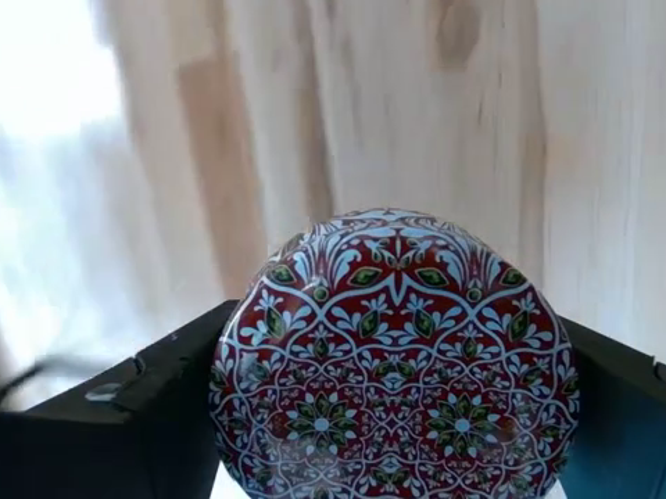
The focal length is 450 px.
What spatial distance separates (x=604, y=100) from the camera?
0.543 feet

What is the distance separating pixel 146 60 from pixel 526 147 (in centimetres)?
20.3

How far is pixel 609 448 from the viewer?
2.83 inches

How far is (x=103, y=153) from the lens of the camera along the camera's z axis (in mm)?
281

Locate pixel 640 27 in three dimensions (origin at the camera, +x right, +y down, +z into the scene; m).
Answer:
(0.108, -0.078, 0.155)

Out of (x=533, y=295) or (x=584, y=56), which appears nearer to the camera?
(x=533, y=295)

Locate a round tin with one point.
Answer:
[393, 352]

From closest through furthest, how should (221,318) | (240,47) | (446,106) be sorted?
1. (221,318)
2. (446,106)
3. (240,47)

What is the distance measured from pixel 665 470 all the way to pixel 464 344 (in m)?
0.03

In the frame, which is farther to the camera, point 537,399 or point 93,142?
point 93,142

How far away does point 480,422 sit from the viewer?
0.07 metres

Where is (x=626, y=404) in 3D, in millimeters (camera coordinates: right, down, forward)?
(45, 24, 68)

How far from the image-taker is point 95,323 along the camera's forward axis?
1.089 feet

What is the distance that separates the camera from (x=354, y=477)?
70 millimetres

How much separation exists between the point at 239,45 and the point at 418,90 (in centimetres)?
9.4

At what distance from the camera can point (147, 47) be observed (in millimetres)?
245

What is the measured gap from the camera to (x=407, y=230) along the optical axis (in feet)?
0.22

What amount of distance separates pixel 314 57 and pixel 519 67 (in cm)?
9.0
